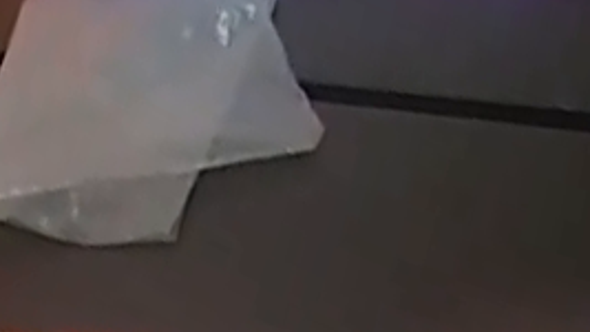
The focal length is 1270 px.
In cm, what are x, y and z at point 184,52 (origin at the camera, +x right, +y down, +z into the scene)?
(-5.1, -5.2, 59.2)

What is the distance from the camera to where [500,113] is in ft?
1.766

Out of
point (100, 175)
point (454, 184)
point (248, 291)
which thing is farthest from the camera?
point (248, 291)

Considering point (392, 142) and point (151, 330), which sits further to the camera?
point (151, 330)

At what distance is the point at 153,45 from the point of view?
0.599 m

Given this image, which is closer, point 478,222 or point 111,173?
point 111,173

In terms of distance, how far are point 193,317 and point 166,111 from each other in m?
0.162

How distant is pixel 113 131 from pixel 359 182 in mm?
121

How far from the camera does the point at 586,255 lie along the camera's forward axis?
0.593 meters

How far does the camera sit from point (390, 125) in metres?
0.561

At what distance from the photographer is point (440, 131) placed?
0.556 metres

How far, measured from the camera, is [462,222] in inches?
23.71

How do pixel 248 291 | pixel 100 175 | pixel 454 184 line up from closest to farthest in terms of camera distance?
pixel 100 175 → pixel 454 184 → pixel 248 291

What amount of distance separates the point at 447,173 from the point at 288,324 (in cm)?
14.9

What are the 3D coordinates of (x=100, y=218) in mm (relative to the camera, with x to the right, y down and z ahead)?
(-76, 20, 508)

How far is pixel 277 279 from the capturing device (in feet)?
2.176

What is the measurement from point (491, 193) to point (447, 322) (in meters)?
0.101

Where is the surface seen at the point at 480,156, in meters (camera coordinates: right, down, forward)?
(0.082, -0.004, 0.560)

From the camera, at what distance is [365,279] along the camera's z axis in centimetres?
65.1

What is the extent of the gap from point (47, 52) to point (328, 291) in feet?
0.611

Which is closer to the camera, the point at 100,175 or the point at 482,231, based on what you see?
the point at 100,175

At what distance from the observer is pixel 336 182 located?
23.85 inches

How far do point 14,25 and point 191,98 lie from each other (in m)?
0.122
